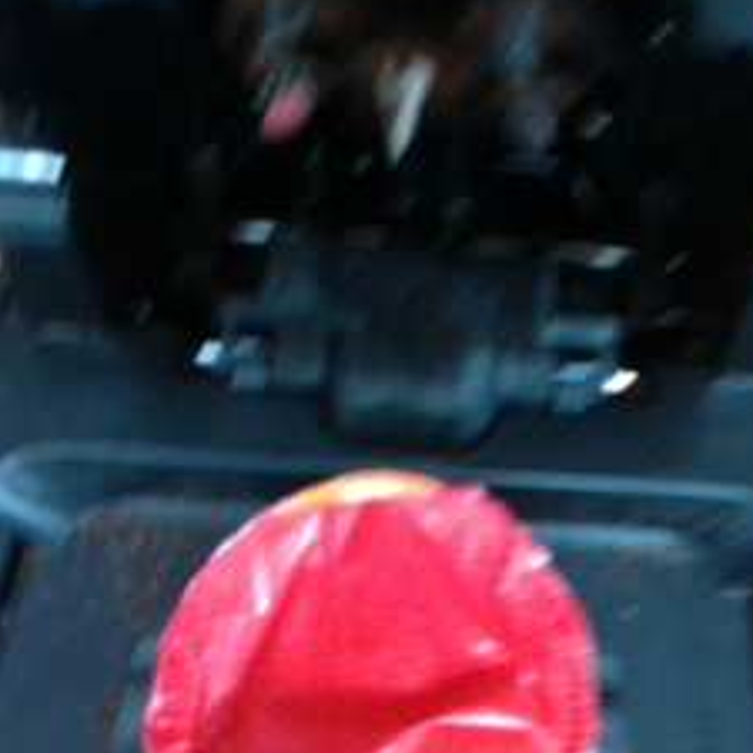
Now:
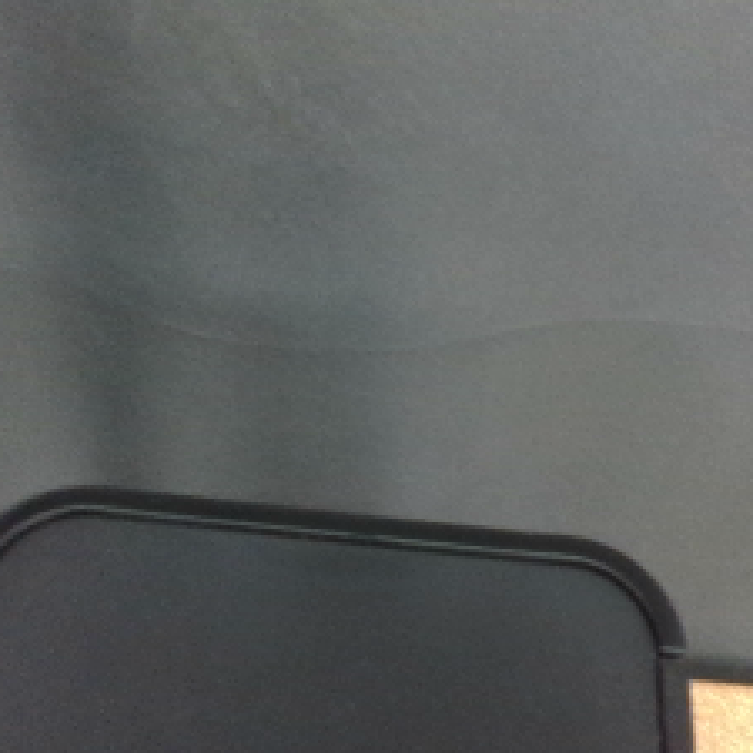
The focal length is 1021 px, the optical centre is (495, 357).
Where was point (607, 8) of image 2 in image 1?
out of view
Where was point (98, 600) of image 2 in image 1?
out of view
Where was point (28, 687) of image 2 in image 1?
out of view
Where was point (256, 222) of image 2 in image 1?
out of view
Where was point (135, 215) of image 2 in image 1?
out of view
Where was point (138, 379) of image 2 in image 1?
out of view
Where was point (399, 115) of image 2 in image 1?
out of view
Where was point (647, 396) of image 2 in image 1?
out of view
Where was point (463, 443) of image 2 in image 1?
out of view
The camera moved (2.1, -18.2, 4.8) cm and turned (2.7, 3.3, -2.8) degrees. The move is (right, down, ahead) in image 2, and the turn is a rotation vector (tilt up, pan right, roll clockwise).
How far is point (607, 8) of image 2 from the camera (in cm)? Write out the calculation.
Match in image 1: out of view, so can't triangulate
Estimated depth ≈ 27.2 cm
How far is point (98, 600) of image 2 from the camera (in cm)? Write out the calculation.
Match in image 1: out of view, so can't triangulate
Estimated depth ≈ 16.2 cm
